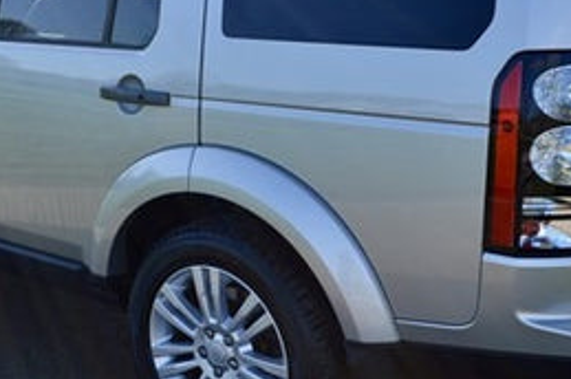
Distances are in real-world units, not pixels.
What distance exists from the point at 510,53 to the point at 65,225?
1818 mm

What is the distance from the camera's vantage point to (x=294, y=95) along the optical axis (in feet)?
9.02

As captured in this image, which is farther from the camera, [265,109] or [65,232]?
[65,232]

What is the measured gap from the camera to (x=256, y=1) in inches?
112

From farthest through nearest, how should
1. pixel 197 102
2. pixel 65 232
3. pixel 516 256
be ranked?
pixel 65 232, pixel 197 102, pixel 516 256

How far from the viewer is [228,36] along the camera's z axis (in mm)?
2883

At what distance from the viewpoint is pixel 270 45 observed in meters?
2.80

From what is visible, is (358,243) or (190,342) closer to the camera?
(358,243)

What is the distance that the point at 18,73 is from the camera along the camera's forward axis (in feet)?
11.2

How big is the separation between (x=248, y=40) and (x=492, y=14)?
76 centimetres

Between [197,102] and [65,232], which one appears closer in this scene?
[197,102]

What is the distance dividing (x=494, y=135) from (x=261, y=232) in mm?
861

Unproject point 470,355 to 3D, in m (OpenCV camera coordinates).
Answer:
(0.51, 0.46, 2.69)

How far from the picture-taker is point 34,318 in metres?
4.37

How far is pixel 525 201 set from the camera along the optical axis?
247 cm

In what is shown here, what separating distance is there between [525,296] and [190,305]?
1.18m

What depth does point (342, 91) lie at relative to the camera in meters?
2.66

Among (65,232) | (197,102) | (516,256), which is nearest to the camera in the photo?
(516,256)

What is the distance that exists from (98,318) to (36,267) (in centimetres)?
83

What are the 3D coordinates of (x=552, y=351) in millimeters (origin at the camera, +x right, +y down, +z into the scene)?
(701, 426, 2565)

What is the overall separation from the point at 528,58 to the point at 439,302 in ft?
2.36

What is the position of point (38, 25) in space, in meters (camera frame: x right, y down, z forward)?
(-0.92, -0.61, 3.41)

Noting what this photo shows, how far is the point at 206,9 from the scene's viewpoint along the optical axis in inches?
115
